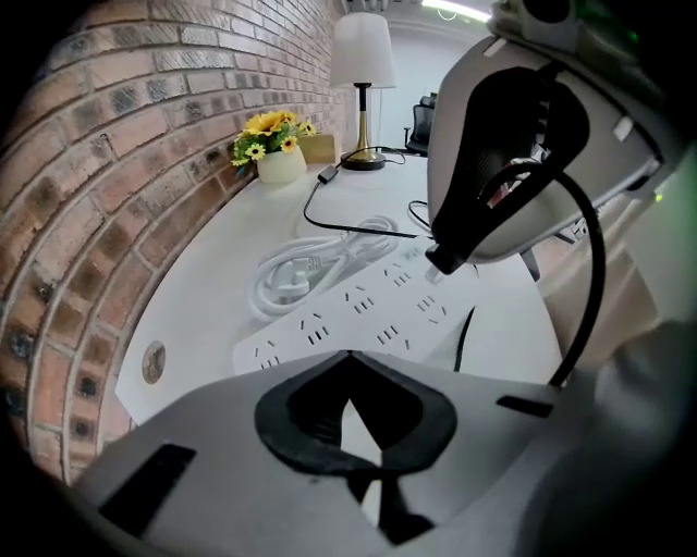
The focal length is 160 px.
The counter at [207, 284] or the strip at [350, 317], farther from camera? That's the counter.
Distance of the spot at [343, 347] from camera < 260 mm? yes
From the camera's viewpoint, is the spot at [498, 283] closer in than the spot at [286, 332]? no
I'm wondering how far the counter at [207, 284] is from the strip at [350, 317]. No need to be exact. ~206 mm
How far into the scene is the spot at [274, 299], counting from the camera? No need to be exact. Its depth is about 134 mm.
